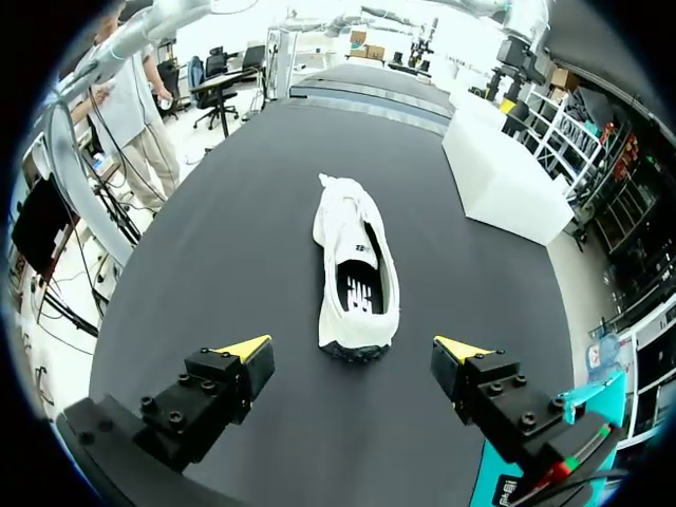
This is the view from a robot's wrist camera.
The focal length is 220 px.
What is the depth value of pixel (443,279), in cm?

That's 34.9 centimetres.

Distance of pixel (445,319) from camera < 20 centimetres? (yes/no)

No

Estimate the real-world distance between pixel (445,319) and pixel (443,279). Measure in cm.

roughly 7.1 centimetres

